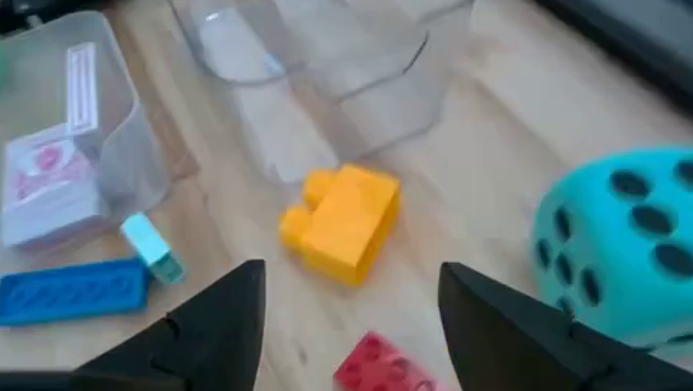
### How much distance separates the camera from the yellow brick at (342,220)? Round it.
28 cm

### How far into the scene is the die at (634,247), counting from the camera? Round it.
20 cm

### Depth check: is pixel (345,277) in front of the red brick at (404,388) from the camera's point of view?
nope

